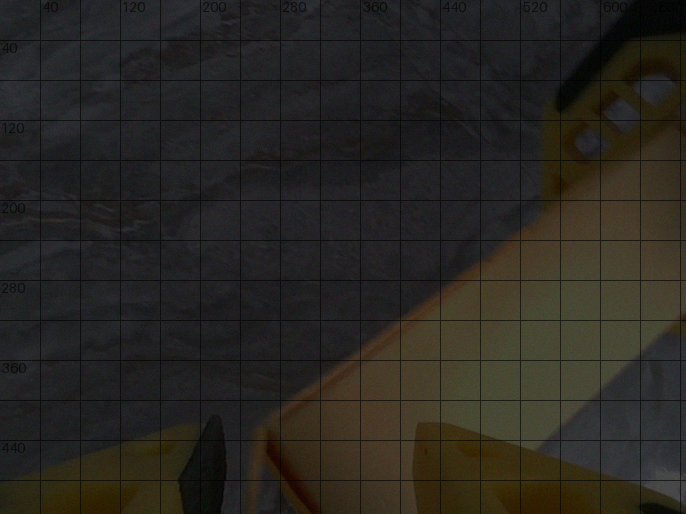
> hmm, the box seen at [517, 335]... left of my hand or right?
Right
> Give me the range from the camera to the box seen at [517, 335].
12.3 centimetres
